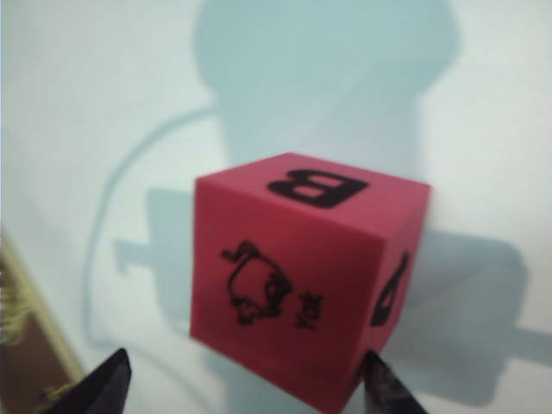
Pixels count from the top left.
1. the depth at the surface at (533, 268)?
4.6 in
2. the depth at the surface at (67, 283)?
8.6 in
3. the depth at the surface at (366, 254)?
3.2 in
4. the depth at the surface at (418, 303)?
5.4 in
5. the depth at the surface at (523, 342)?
4.9 in
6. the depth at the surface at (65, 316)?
9.0 in
